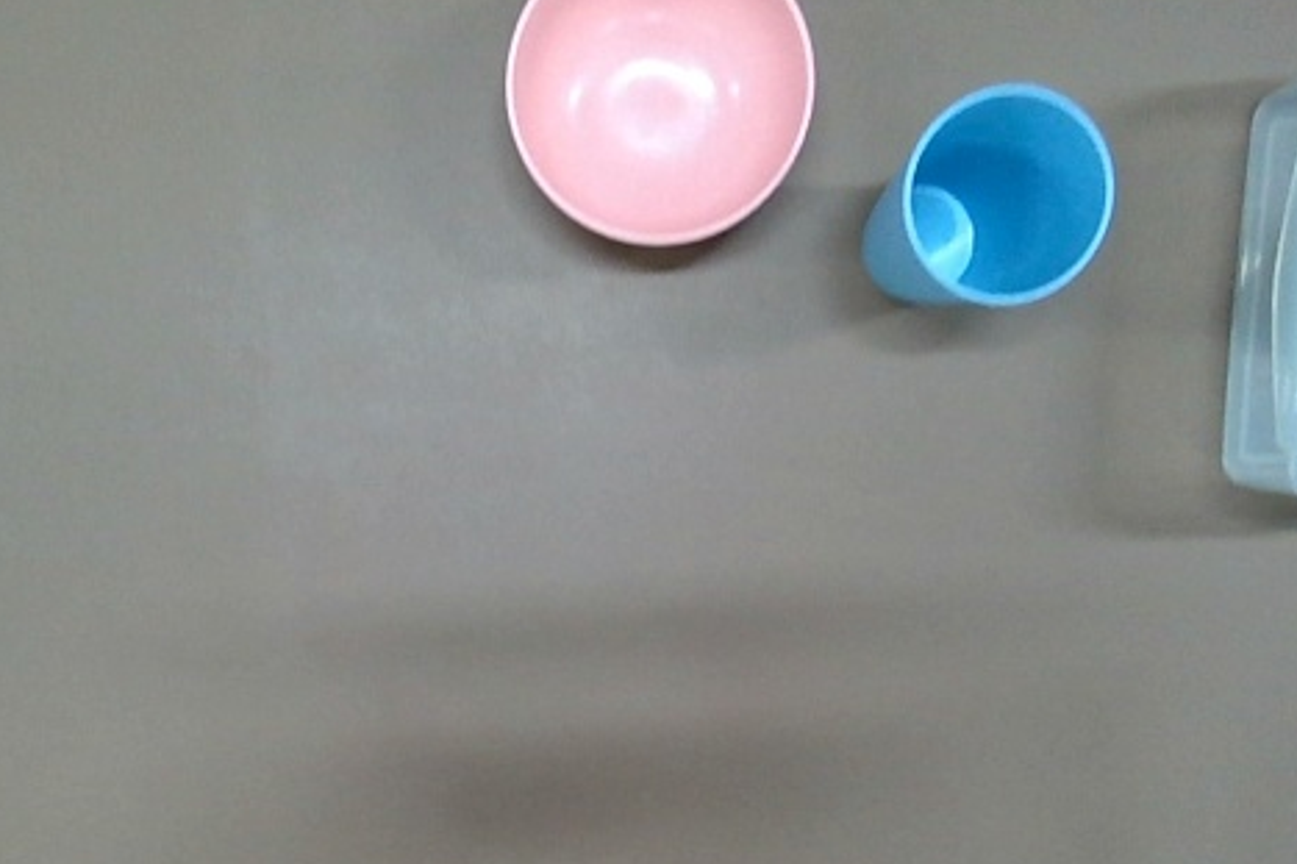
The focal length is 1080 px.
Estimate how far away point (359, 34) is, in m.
0.519
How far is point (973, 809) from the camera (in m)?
0.563
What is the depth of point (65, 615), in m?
0.559
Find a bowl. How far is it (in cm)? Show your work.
Location: (662, 45)
Endpoints: (506, 83), (812, 83)
Span in pixels = 812 - 506 = 306 px
Real span: about 13.6 cm
Distance from the camera = focal length * real span / span in pixels = 1080 * 13.6 / 306 = 48.0 cm
